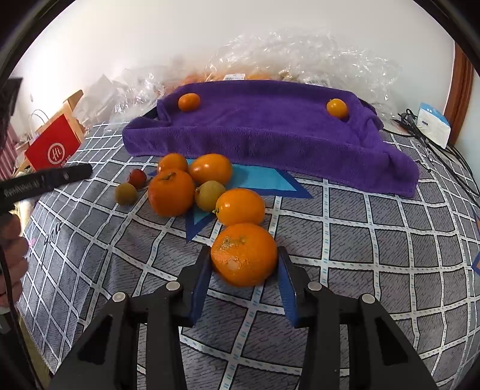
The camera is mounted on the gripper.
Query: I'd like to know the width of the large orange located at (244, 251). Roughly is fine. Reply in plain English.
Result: Close to 0.04m.
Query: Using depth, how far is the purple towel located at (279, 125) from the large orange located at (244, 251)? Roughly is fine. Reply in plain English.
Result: 0.19m
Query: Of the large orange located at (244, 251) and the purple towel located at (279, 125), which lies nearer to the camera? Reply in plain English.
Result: The large orange.
